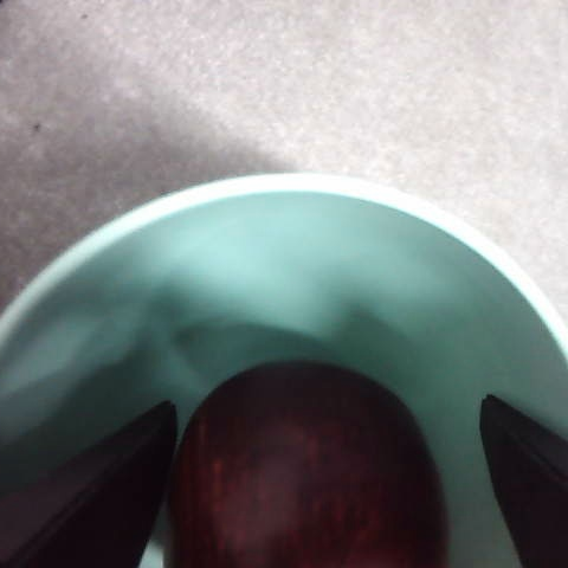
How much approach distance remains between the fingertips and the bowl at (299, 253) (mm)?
22 mm
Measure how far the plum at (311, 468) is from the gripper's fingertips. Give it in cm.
3.1 cm
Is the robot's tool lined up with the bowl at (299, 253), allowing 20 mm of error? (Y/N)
N
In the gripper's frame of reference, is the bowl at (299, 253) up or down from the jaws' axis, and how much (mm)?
32 mm up
